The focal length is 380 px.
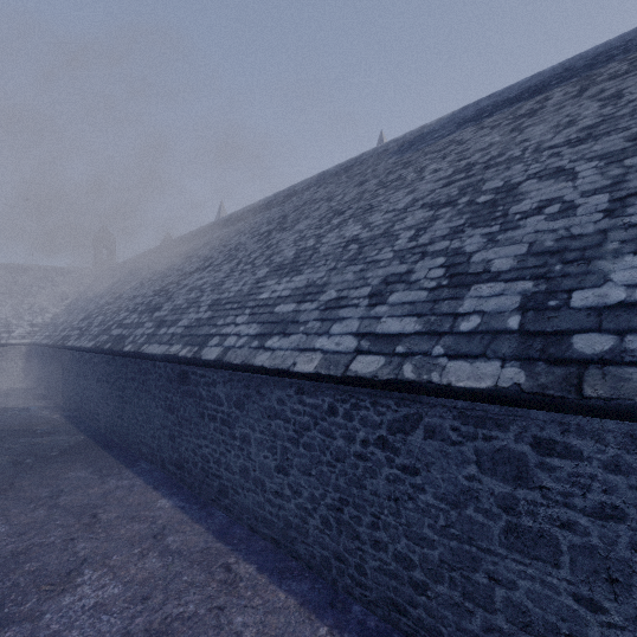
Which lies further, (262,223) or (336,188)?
(262,223)

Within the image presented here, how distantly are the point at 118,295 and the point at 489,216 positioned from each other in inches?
729

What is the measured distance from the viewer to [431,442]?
13.1 feet

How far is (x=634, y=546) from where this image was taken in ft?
9.34

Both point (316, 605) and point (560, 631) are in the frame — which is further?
point (316, 605)

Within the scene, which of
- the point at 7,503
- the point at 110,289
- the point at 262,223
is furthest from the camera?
the point at 110,289

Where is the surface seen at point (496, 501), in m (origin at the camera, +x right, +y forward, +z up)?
(1.62, 3.53, -1.67)

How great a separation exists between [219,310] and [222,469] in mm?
3466

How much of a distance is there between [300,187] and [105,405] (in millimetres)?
10499

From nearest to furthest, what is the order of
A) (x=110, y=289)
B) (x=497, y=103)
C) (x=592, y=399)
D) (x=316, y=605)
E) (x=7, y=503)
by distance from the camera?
(x=592, y=399), (x=316, y=605), (x=7, y=503), (x=497, y=103), (x=110, y=289)

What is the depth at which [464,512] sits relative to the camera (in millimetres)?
3742

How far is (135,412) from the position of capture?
1040cm

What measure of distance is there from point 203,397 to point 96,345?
7691 mm

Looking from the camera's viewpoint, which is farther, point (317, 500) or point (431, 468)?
point (317, 500)

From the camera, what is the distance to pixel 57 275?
30.8 m

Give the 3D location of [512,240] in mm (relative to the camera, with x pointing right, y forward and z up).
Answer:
(2380, 4766, 960)

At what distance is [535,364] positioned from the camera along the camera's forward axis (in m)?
3.31

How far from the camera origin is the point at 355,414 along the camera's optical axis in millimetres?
4699

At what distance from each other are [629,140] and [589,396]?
409cm

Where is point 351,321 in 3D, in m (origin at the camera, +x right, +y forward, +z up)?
(0.45, 5.38, -0.04)

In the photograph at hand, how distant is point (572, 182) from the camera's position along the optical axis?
4983 mm

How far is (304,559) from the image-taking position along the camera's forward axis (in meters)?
5.43

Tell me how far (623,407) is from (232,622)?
4658 millimetres
